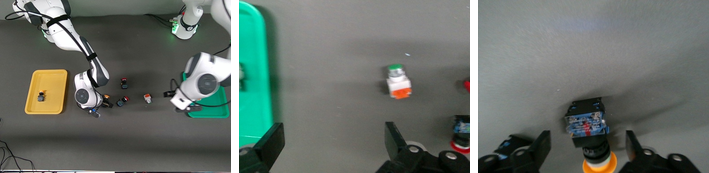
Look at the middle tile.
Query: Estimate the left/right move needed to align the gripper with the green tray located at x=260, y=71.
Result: Left 15.0 centimeters.
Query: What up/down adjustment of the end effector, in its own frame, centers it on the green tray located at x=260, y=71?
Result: Up 4.3 centimeters.
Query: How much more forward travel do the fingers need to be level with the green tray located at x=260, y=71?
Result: Around 16.1 centimeters.
